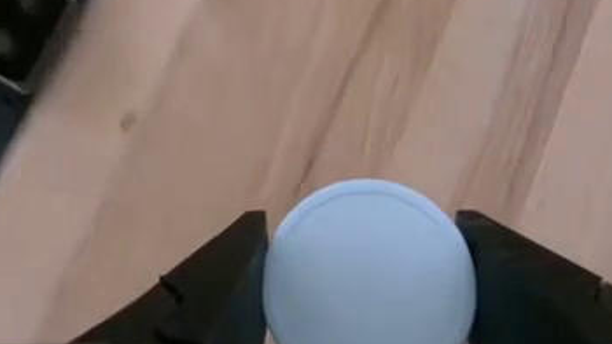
The z-distance from the camera to the round cap at (x=366, y=287) is 4 inches.
distance from the point at (x=502, y=327) to the round cap at (x=366, y=287) is roughly 1 inch
Looking at the point at (x=348, y=102) and the point at (x=502, y=327), the one further back is the point at (x=348, y=102).
The 3D distance between the point at (x=0, y=311) and the point at (x=348, y=102) comes to 6 inches.
In camera coordinates, the point at (x=310, y=294) has a depth of 4 inches.
The camera depth at the point at (x=469, y=304) is 4 inches.
The vector from the point at (x=319, y=112) to the point at (x=310, y=294) has a length of 5 inches.
